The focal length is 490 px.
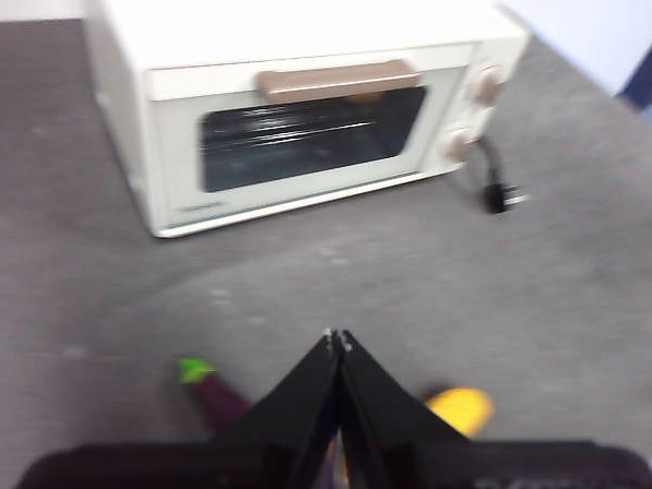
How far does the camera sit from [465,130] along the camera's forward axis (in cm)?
53.8

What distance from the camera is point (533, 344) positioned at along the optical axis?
0.492 metres

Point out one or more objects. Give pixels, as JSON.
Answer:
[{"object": "oven", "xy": [298, 106]}]

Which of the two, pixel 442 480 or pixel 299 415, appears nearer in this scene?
pixel 442 480

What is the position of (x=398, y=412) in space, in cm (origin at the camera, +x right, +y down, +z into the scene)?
(1.3, 2.9, 8.6)

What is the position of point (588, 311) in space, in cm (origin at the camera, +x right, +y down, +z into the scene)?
(28.4, 7.3, 53.3)

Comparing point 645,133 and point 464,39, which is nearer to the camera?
point 464,39

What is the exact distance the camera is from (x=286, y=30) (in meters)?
0.379

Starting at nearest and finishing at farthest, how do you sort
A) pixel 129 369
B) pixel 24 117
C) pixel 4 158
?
pixel 129 369 → pixel 4 158 → pixel 24 117

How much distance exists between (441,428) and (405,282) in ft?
1.431

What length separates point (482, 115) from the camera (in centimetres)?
53.0

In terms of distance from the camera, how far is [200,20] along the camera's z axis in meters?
0.364

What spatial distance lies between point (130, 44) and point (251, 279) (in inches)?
9.03

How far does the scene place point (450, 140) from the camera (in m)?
0.539

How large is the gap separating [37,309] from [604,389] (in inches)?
20.43

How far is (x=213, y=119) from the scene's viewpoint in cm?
38.3

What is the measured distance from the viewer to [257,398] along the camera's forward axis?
407 millimetres

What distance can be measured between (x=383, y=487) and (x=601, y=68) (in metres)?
1.741
